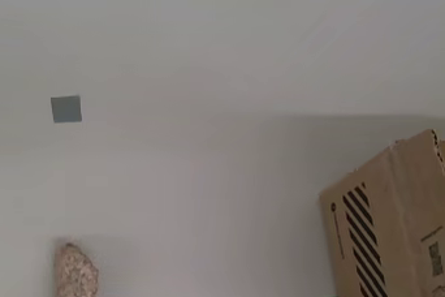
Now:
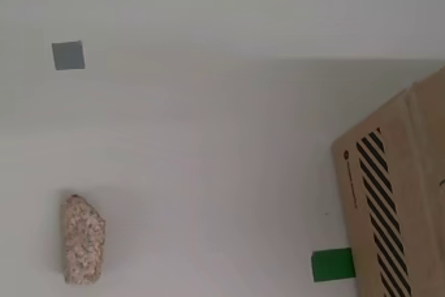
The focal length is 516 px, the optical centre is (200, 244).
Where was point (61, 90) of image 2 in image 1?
[58, 142]
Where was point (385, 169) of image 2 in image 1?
[370, 223]
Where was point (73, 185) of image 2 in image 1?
[68, 234]
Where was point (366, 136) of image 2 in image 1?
[352, 190]
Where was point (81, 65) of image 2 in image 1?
[78, 118]
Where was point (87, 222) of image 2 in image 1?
[81, 271]
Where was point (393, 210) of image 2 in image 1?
[378, 262]
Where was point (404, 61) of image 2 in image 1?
[387, 117]
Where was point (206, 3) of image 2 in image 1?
[199, 61]
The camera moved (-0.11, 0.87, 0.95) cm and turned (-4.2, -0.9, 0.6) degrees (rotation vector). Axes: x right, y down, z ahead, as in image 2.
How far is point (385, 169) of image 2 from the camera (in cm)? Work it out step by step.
In image 1: (370, 223)
Lens distortion: small
With the camera's turn undone = (370, 223) rotated by (4.2, 0.9, -0.6) degrees = (380, 183)
Parallax in y = 183 - 169 = 14 px
Pixels from centre = 183 - 244 = -61 px
Depth = (focal length * move down - pixels from centre * move ahead) / parallax = (516 * 0.87 - (-61) * 0.95) / 14 = (448.92 - (-57.95)) / 14 = 506.87 / 14 = 36.2 cm
